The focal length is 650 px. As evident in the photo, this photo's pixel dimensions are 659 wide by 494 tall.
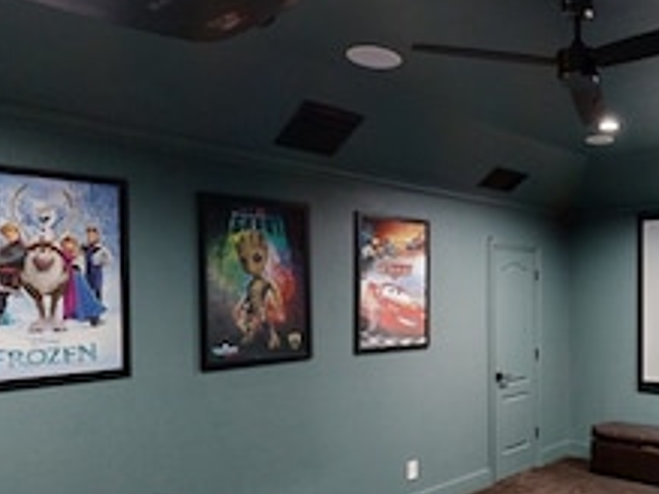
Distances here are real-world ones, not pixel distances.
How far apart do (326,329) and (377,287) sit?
0.45 m

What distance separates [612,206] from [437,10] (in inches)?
133

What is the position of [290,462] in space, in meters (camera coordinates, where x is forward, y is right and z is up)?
(4.00, -0.16, -1.25)

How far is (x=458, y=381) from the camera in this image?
479cm

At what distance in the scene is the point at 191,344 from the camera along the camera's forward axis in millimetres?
3784

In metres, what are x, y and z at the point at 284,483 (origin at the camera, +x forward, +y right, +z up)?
(3.96, -0.19, -1.36)

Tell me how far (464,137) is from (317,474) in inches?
88.7

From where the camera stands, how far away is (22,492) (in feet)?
10.9

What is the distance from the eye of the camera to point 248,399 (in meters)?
3.92

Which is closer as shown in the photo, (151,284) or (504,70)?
(504,70)

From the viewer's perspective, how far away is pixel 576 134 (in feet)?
13.6

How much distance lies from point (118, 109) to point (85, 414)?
137 centimetres

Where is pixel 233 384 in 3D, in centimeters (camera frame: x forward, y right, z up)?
(389, -43, -75)

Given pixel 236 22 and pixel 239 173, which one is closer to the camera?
pixel 236 22

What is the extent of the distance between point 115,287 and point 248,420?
3.16ft

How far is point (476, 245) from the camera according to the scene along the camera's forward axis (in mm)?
4973

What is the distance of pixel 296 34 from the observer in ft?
9.80

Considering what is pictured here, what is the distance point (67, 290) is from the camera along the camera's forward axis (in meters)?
3.46

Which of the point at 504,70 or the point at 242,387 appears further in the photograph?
the point at 242,387

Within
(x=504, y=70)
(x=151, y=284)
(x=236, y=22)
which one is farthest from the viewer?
(x=151, y=284)

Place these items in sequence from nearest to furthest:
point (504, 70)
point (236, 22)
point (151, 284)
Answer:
point (236, 22)
point (504, 70)
point (151, 284)

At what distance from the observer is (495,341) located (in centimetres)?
501

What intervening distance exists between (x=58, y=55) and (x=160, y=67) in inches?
13.4
